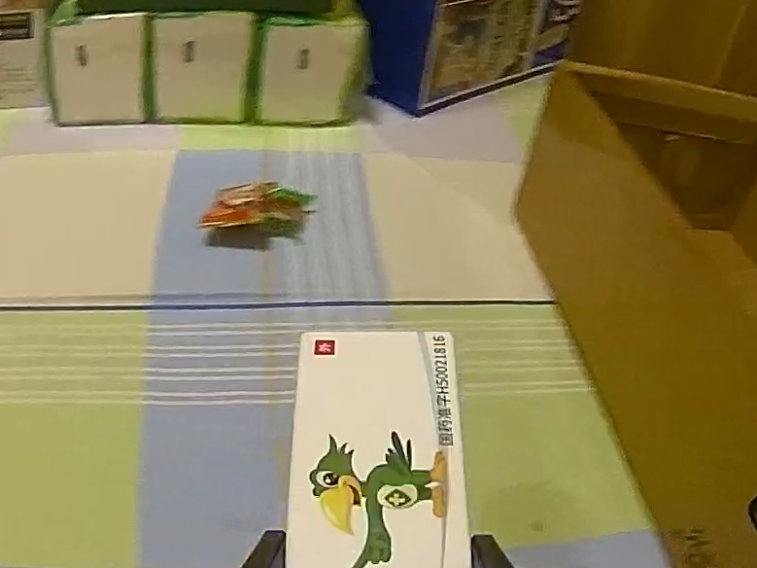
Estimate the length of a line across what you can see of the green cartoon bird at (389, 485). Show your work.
Real size ≈ 2.8 cm
Opposite edges: (325, 513), (445, 462)
Size in pixels = √((445 - 325)² + (513 - 462)²) = 130 px
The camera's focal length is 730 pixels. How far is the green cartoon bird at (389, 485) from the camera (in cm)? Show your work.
Distance = focal length · real size / size in pixels = 730 · 2.8 / 130 = 15.7 cm
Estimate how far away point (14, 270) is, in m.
0.415
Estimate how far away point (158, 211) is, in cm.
47.5
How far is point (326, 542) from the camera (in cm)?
14.4
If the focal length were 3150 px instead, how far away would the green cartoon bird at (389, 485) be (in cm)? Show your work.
Distance = focal length · real size / size in pixels = 3150 · 2.8 / 130 = 67.8 cm
